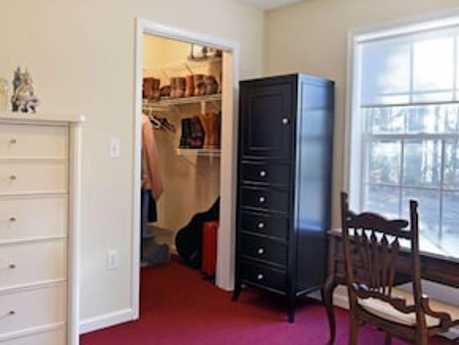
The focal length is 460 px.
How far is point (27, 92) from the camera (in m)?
2.332
